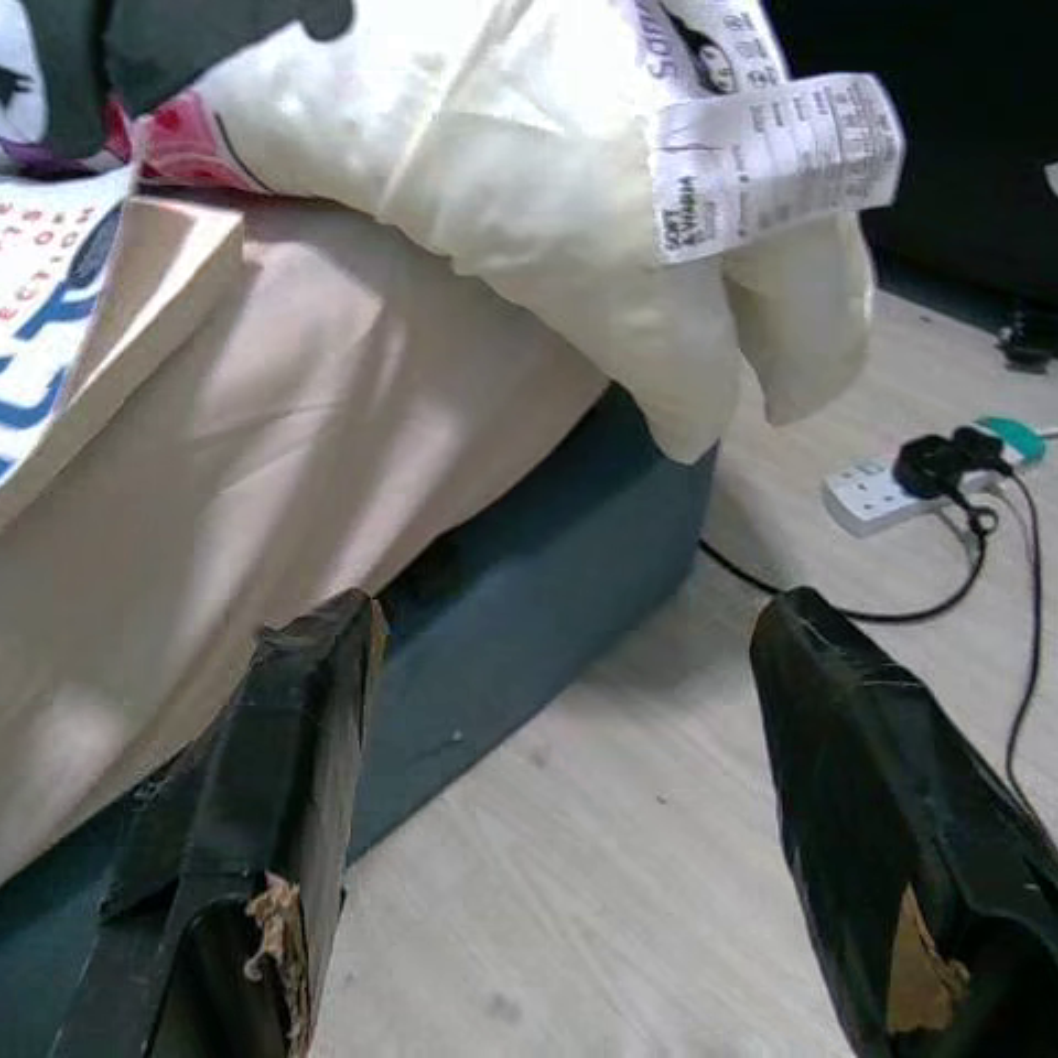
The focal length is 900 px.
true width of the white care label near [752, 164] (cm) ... 4.6
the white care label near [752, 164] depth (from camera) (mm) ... 302
